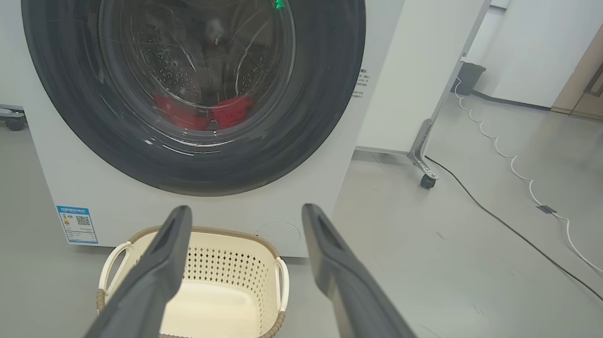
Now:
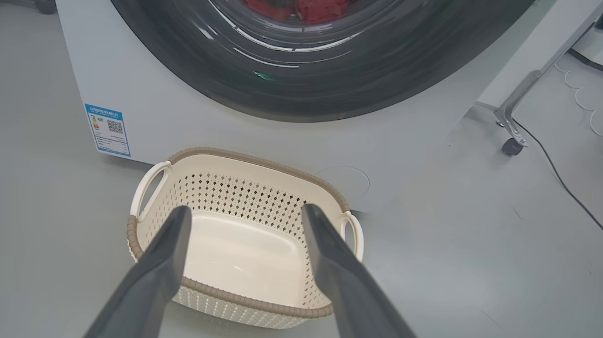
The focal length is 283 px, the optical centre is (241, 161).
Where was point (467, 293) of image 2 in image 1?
[404, 313]
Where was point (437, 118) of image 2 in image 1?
[327, 175]
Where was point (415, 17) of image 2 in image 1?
[286, 114]
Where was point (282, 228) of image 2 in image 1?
[236, 283]
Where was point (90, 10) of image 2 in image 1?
[62, 136]
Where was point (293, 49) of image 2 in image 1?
[215, 145]
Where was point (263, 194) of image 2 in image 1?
[214, 256]
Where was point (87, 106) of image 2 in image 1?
[58, 207]
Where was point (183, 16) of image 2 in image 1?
[131, 135]
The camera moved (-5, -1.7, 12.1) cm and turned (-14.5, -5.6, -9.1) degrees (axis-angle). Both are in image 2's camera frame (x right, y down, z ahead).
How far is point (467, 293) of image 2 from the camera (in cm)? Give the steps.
In image 1: (404, 313)
Lens distortion: too large to triangulate
Estimated depth ≈ 48.7 cm
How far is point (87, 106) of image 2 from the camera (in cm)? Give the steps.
In image 1: (58, 207)
Lens distortion: small
Corrected for the turn = (58, 207) rotated by (14.5, 5.6, 9.1) degrees = (95, 109)
Disparity in x = 95 − 87 = 8 px, too small to triangulate
Estimated depth ≈ 44.7 cm
